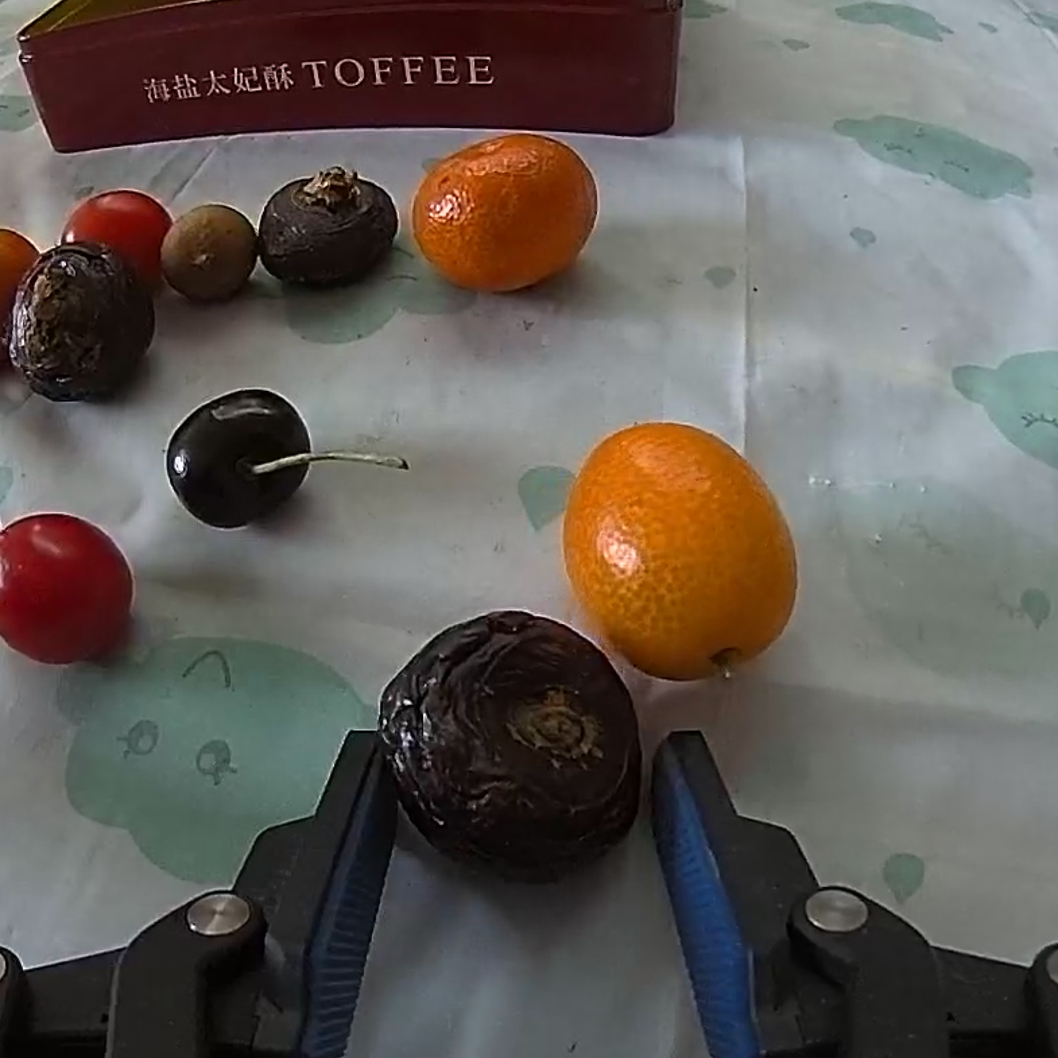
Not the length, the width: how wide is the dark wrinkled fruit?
0.034 metres

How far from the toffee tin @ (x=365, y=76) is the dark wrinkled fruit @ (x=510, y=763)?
0.219 metres

